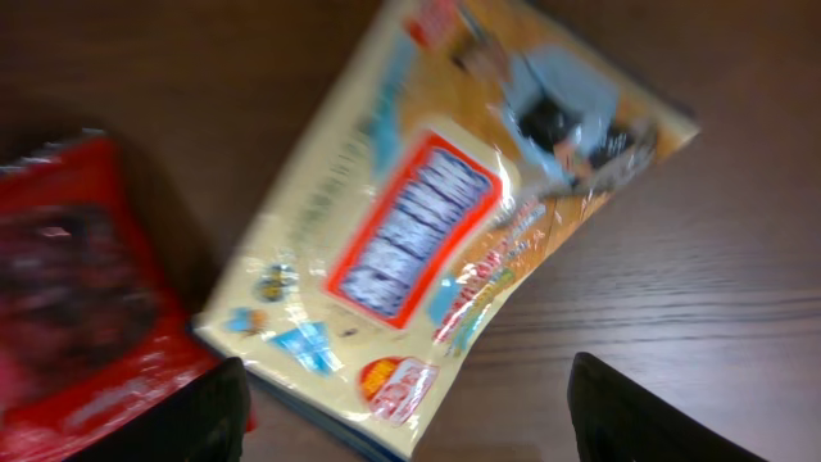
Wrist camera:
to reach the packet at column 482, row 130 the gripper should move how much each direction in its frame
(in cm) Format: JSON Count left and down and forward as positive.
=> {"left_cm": -2.9, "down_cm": -3.5, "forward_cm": 9.9}
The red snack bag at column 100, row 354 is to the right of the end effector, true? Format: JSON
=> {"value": false}
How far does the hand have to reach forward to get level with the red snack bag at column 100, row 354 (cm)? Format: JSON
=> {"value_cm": 7.4}
